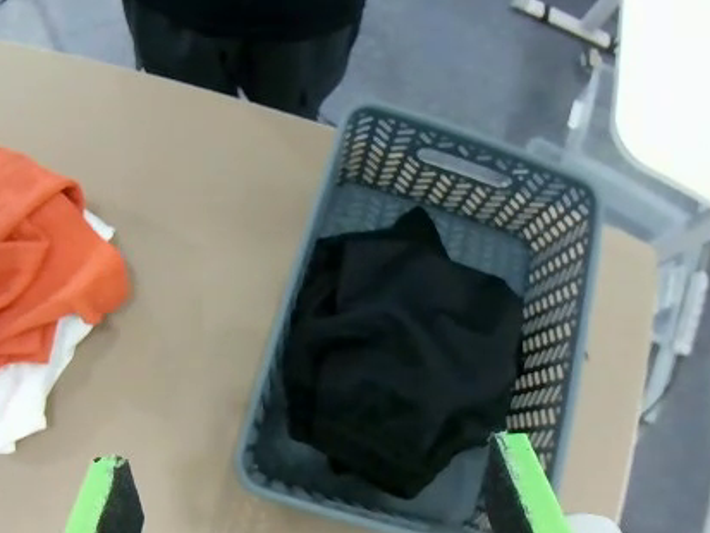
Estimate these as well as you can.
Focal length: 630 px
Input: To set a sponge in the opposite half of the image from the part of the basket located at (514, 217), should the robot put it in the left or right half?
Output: left
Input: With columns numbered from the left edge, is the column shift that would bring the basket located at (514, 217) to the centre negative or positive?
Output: negative
